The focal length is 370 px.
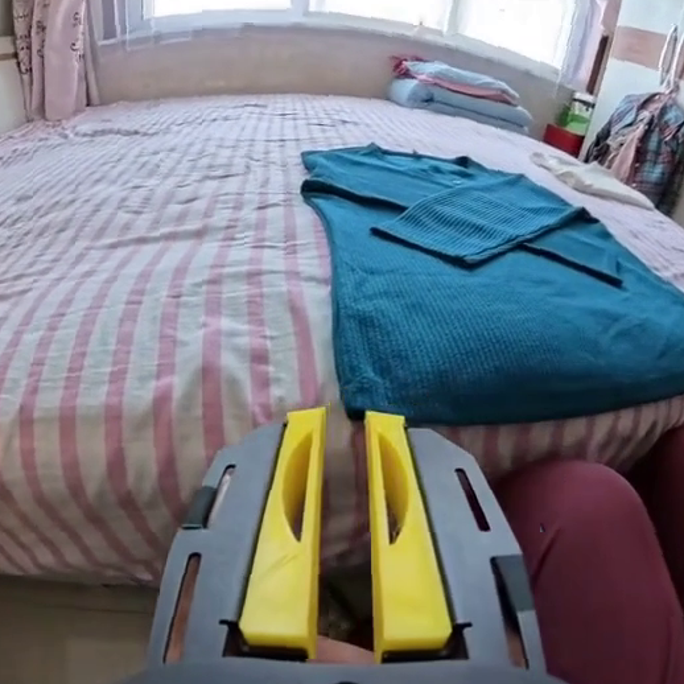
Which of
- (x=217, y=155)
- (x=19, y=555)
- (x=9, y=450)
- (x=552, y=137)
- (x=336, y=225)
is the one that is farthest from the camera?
(x=552, y=137)

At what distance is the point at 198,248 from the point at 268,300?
7.03 inches

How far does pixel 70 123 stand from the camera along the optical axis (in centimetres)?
153.5

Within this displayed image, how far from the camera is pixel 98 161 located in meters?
0.91

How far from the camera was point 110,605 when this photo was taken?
63.8 centimetres

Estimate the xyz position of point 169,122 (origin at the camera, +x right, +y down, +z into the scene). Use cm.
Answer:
(-71.4, -96.9, 137.2)

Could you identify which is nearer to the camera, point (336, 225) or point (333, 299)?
point (333, 299)

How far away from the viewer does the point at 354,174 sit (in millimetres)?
774

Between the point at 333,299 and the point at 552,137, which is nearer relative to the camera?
the point at 333,299

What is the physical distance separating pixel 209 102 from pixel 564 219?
6.388 ft

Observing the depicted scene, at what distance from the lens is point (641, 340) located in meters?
0.42

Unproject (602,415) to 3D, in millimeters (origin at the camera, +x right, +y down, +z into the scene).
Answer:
(315, 75, 378)

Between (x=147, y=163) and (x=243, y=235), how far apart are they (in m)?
0.57

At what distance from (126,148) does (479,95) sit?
196.4cm

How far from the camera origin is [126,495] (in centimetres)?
28.2

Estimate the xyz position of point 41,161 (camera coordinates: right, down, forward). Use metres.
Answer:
(-1.024, -0.685, 0.979)

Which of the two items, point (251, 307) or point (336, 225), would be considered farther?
point (336, 225)

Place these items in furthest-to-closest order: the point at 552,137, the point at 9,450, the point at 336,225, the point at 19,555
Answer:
the point at 552,137, the point at 336,225, the point at 19,555, the point at 9,450

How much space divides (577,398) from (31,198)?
3.753ft

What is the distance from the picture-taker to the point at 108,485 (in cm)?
27.8

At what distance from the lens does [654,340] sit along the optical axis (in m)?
0.43

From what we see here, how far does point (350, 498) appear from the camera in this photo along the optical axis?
0.33 metres

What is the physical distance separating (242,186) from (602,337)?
0.69 m
